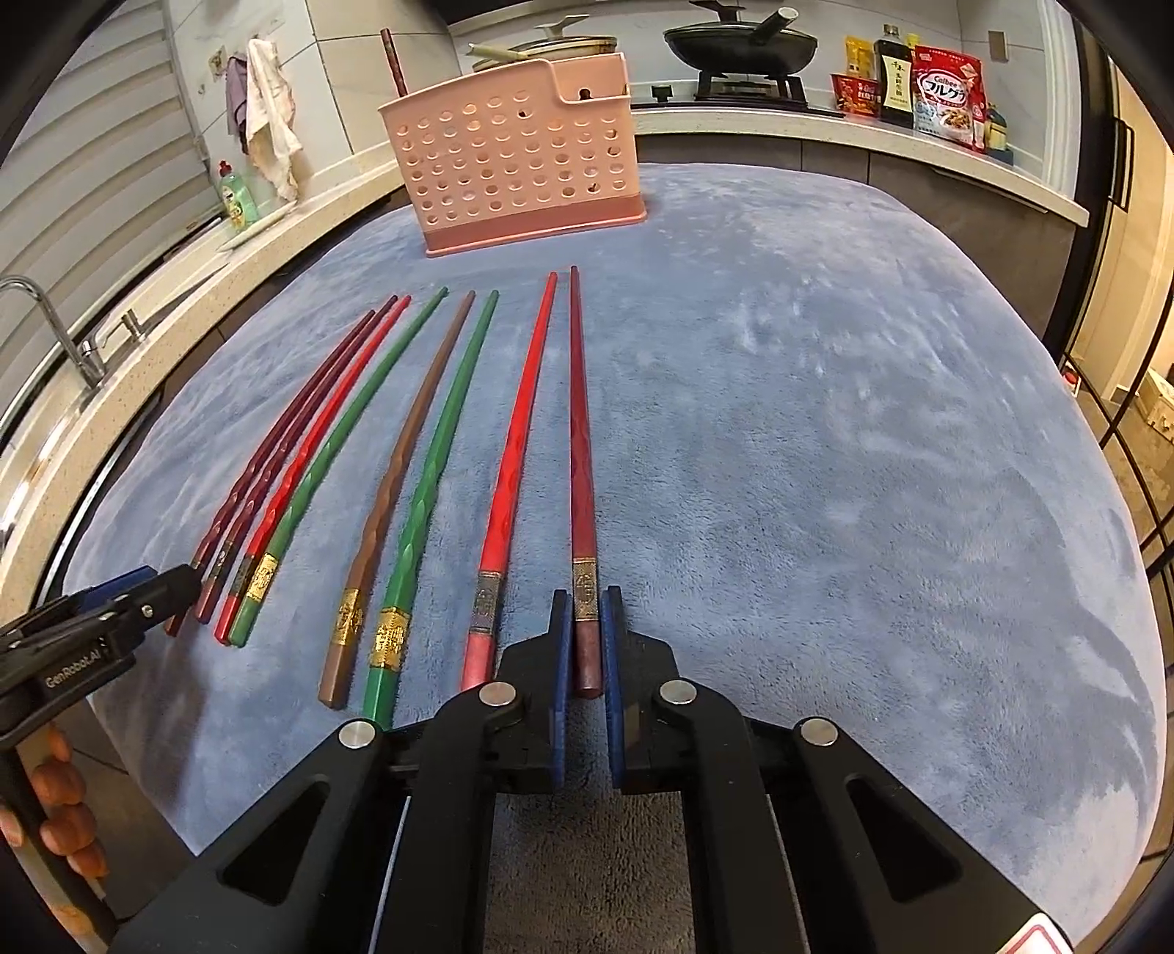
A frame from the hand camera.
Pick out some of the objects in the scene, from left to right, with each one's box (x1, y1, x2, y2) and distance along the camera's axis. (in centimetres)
1. bright red chopstick: [165, 295, 398, 636], 15.7 cm
2. bright red chopstick: [195, 317, 379, 624], 14.4 cm
3. bright red chopstick: [214, 295, 412, 645], 15.3 cm
4. green chopstick: [363, 291, 499, 730], 11.8 cm
5. pink plastic basket: [380, 54, 646, 257], 25.8 cm
6. bright red chopstick: [460, 272, 558, 691], 12.1 cm
7. bright red chopstick: [569, 266, 602, 698], 11.2 cm

